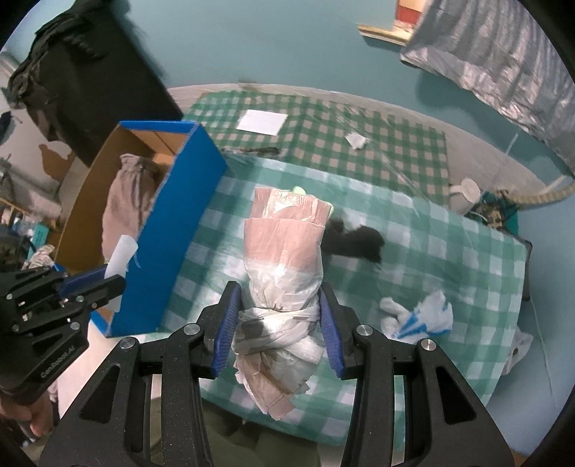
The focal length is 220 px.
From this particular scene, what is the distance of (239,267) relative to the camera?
1.001 feet

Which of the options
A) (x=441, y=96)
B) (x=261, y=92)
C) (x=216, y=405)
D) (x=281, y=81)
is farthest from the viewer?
(x=261, y=92)

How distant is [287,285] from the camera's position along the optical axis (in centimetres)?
10.1

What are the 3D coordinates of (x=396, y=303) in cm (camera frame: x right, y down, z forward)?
(15.0, 9.0, 24.2)

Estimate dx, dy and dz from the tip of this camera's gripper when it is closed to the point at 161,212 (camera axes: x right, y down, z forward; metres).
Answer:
(-0.144, -0.060, 0.115)

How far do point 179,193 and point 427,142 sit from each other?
84.4 cm

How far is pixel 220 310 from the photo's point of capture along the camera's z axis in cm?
8.8

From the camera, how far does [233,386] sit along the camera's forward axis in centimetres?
25.5

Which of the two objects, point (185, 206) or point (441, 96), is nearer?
point (185, 206)

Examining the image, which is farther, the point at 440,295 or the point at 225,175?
the point at 225,175

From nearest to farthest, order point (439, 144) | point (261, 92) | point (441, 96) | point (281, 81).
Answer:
point (441, 96), point (439, 144), point (281, 81), point (261, 92)

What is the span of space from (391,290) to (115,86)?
1.243 meters

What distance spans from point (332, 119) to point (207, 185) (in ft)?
2.075

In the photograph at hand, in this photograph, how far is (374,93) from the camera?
2.168 feet

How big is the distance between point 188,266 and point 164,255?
2.03 inches

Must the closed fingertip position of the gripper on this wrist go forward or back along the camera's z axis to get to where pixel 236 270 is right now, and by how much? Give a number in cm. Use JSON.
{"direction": "forward", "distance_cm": 17.5}

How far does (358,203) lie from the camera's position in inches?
11.94

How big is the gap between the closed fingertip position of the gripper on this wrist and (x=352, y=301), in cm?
17.6

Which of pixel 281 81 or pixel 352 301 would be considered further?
pixel 281 81

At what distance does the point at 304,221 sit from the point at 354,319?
0.051 m

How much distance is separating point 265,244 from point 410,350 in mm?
81

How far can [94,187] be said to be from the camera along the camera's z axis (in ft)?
1.011

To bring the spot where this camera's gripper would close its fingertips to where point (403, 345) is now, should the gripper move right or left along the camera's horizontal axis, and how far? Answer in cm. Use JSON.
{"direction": "right", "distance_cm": 4.8}

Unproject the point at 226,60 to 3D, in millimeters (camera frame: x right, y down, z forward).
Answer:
(-216, -726, 707)

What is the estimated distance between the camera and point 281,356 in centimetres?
9.5

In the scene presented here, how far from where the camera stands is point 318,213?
108mm

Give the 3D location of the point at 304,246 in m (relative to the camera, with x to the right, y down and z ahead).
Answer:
(0.012, 0.006, 0.102)
